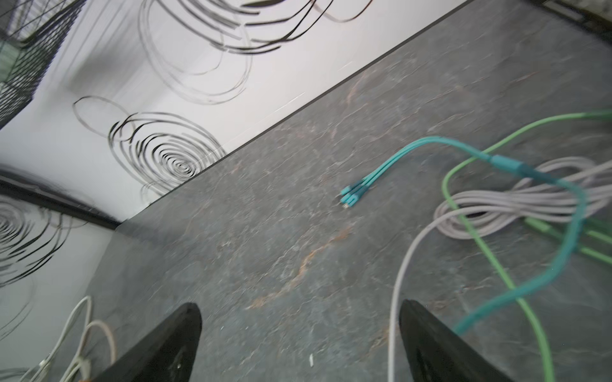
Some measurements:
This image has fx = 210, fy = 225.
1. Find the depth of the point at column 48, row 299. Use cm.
61.2 cm.
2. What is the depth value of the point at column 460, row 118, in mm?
241 mm.
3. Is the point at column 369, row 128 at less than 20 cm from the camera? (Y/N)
N.
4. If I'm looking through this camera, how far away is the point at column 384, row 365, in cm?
18.0 cm.
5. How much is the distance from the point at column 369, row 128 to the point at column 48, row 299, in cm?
95.3 cm.
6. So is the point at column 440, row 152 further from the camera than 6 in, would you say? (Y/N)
Y.
